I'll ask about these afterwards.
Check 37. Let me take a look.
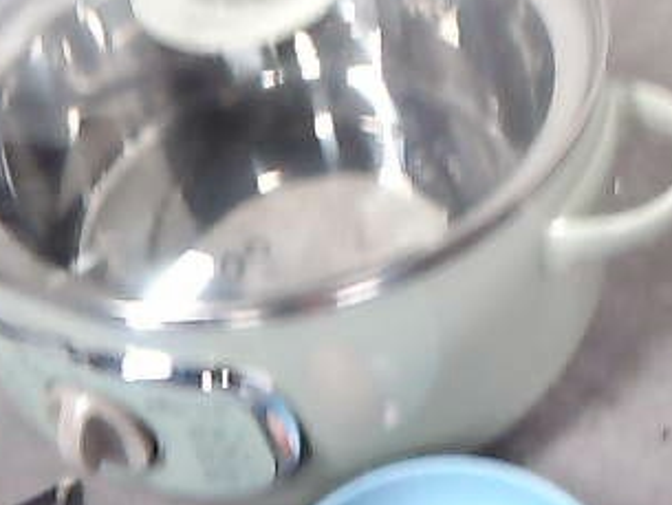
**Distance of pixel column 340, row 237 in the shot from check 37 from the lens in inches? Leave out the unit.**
17.9

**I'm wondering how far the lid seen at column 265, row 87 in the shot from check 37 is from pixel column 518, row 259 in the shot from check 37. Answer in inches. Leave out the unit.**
7.7

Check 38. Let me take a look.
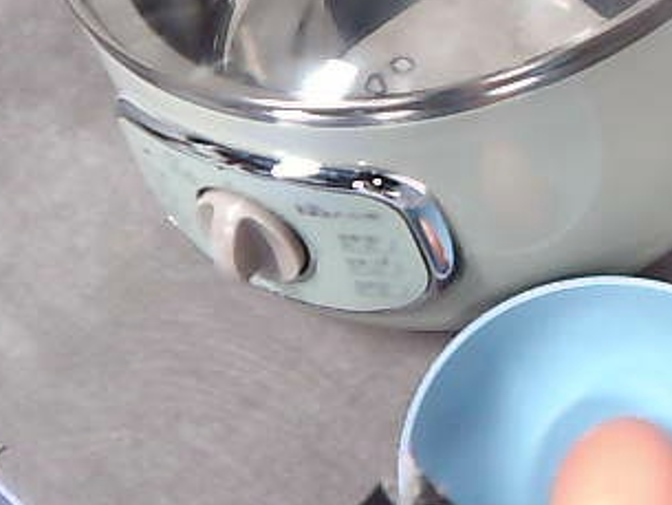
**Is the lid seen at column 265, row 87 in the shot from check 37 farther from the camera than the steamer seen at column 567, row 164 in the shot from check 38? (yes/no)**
yes

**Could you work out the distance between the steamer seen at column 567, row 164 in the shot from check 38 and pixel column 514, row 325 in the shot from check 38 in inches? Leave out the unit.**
2.5

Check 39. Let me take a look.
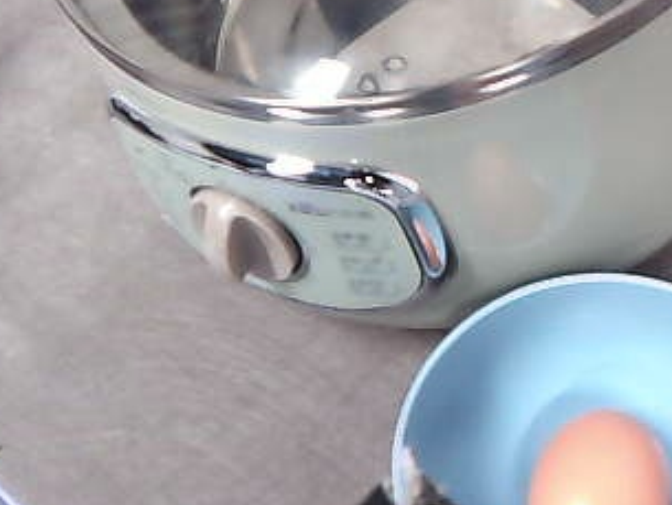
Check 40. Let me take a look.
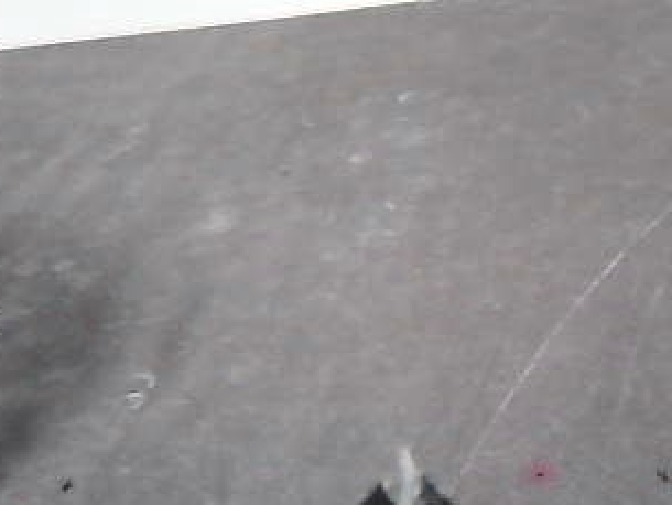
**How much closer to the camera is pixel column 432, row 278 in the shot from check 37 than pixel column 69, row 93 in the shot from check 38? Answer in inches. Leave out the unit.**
8.4

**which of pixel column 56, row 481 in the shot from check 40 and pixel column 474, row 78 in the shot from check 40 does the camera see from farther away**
pixel column 474, row 78 in the shot from check 40

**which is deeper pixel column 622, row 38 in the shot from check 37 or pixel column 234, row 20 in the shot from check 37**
pixel column 622, row 38 in the shot from check 37

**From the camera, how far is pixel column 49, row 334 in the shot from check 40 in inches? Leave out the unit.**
16.9

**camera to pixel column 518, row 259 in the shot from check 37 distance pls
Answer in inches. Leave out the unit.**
11.8

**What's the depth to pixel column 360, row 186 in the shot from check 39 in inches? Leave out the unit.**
11.1

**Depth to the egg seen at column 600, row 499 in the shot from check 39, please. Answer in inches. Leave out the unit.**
11.3

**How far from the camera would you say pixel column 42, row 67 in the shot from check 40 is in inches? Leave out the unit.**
30.2

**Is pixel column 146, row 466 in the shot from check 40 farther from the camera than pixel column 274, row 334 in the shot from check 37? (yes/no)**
yes

